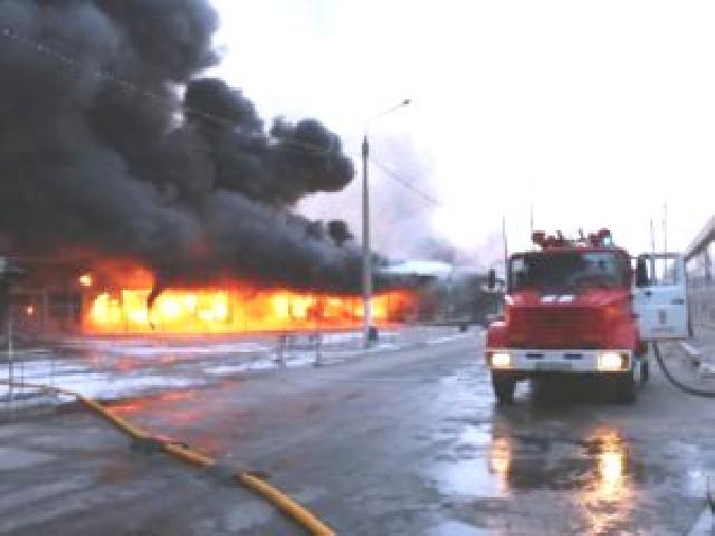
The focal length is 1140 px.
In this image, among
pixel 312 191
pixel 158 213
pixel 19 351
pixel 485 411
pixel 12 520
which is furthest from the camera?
pixel 312 191

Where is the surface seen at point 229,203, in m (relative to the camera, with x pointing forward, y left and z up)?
(58.00, 6.52, 3.27)

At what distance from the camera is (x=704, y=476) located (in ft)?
30.9

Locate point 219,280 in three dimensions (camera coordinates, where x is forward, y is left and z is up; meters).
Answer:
(61.00, 7.40, -0.69)

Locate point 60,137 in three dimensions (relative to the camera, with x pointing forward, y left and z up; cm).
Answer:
(4812, 1254, 550)

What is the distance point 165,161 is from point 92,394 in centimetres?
3735

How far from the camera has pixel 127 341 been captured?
134ft

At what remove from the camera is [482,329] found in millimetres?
62750

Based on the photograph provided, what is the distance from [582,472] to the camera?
9672 millimetres

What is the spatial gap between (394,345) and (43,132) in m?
18.1

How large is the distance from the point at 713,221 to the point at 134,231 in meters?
24.6

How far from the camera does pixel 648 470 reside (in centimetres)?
977

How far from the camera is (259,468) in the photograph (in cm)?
1002

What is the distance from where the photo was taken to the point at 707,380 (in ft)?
66.1

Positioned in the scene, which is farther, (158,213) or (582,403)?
(158,213)

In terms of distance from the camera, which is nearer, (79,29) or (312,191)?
(79,29)

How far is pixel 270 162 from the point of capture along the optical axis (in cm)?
6200

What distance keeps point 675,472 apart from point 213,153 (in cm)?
5139

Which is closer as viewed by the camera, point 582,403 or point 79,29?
point 582,403

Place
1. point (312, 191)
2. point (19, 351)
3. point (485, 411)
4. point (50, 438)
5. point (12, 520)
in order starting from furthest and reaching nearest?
point (312, 191) > point (19, 351) > point (485, 411) > point (50, 438) > point (12, 520)

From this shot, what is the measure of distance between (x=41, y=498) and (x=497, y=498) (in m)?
3.39

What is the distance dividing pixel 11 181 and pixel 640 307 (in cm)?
3762

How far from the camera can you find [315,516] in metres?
7.76
